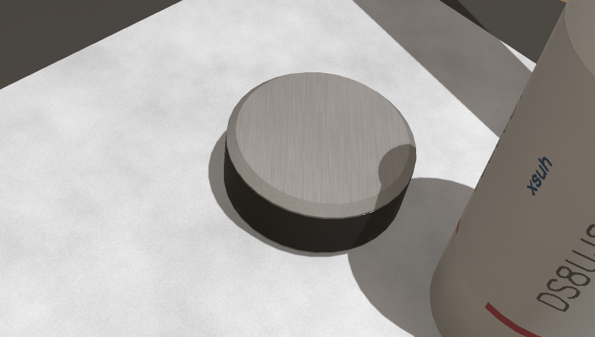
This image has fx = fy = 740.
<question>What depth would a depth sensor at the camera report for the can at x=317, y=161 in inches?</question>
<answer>12.4</answer>
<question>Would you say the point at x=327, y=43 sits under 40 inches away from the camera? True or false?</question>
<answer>true</answer>
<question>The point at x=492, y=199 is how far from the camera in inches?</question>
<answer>10.0</answer>
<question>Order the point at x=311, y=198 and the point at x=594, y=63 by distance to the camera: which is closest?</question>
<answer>point at x=594, y=63</answer>
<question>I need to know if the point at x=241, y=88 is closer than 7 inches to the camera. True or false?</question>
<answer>false</answer>
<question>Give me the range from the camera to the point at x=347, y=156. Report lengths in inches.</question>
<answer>12.6</answer>
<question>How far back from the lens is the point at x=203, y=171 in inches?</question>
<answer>13.8</answer>
